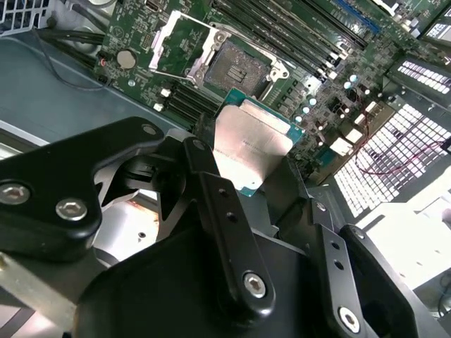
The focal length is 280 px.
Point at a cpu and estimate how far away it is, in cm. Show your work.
Position in the image: (254, 145)
Endpoints: (214, 121), (277, 164)
Size in the image = sqrt((277 - 214)^2 + (164 - 121)^2) = 76 px
Physical size: about 4.1 cm
Distance from the camera = focal length * physical size / size in the image = 280 * 4.1 / 76 = 15.1 cm
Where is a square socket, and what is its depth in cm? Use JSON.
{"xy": [237, 67], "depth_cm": 31.1}
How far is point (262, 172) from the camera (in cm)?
15.5
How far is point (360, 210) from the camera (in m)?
0.28
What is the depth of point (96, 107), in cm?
28.8
